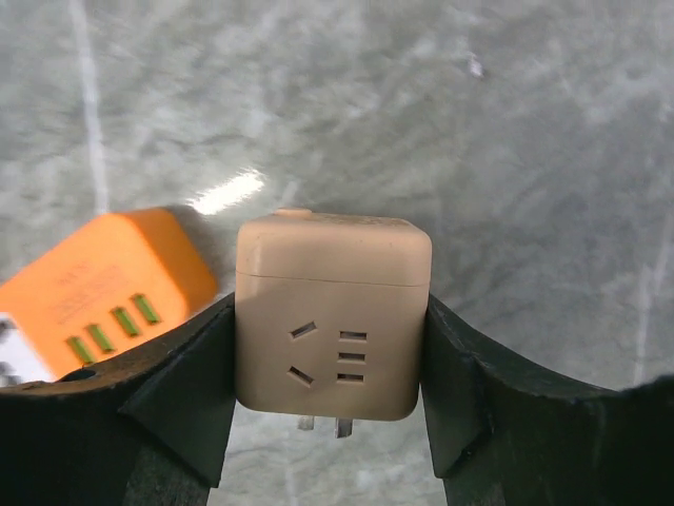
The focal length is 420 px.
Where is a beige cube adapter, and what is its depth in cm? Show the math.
Position in the image: (331, 294)
Endpoints: (236, 313), (422, 332)
Size in pixels = sqrt((422 - 236)^2 + (332 - 313)^2) = 187 px
True size: about 5.4 cm
Depth = focal length * true size / size in pixels = 420 * 5.4 / 187 = 12.1 cm
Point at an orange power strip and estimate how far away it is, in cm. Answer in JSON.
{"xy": [127, 278], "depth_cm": 14.8}
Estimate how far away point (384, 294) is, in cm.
11.8
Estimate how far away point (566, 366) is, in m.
0.18
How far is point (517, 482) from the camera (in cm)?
6.3
